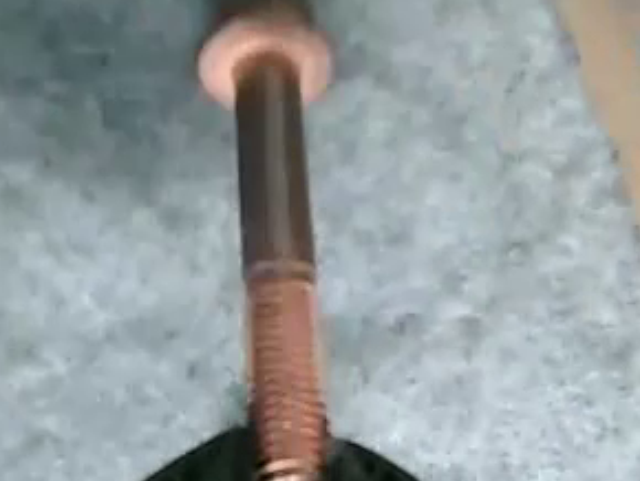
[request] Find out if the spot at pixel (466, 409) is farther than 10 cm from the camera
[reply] Yep.
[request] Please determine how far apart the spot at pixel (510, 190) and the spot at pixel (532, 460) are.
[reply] Approximately 5.1 cm.
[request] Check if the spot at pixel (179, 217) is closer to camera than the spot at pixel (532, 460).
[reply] Yep.
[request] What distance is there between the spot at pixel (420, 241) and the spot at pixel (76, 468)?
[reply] Approximately 6.7 cm.
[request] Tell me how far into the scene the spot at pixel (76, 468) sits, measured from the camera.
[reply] Approximately 16.0 cm.
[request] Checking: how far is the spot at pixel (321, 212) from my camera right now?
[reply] Approximately 16.0 cm.
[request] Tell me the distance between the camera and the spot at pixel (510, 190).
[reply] Approximately 16.7 cm.
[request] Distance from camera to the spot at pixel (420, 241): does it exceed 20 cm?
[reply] Nope.
